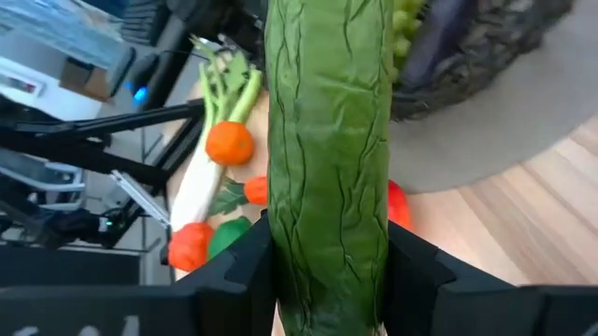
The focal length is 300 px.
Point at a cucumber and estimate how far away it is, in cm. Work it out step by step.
Position in the image: (327, 159)
Edge pixels: (268, 168), (388, 168)
Apparent size = 388 − 268 = 120 px
Real size ≈ 3.1 cm
Distance from the camera = focal length × real size ÷ apparent size = 300 × 3.1 ÷ 120 = 7.8 cm
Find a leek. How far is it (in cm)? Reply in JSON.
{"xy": [196, 185], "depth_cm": 50.3}
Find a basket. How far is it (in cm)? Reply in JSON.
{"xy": [467, 56], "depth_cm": 18.4}
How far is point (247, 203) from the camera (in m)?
0.451
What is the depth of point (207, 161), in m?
0.504
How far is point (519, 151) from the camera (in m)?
0.239
